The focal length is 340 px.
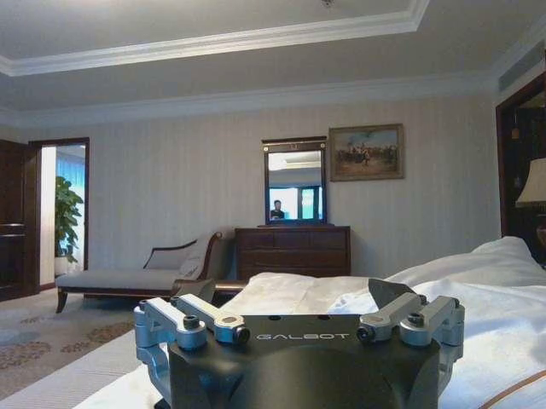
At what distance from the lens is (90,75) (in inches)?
133.65

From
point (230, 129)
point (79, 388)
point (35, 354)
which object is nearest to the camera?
point (79, 388)

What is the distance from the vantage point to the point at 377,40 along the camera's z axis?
9.435 ft

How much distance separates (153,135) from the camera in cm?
413.8

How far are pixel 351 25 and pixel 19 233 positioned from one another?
4498 mm

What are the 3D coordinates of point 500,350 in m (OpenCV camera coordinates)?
(0.242, 0.152, 0.355)

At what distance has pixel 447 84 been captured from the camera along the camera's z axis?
140.66 inches

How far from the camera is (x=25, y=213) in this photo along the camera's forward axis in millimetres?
4271

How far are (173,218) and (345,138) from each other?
2.22m

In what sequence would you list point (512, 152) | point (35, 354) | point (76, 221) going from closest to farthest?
point (35, 354), point (512, 152), point (76, 221)

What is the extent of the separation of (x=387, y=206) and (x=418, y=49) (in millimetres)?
1546

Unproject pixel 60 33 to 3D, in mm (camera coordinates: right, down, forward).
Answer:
(-1819, -1498, 2855)

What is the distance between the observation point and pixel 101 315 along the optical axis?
3.33 metres

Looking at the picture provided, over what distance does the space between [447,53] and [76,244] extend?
18.031ft

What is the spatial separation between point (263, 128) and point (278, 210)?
0.97 metres

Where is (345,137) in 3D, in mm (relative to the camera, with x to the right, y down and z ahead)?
(801, -788, 3731)

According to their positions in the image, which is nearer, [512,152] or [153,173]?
[512,152]

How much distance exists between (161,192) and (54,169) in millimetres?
1941

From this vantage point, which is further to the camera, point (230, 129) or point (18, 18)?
point (230, 129)

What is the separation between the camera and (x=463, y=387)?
348mm

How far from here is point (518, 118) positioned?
3.29 meters

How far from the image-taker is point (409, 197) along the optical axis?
3.59 meters

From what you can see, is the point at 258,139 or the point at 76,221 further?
the point at 76,221
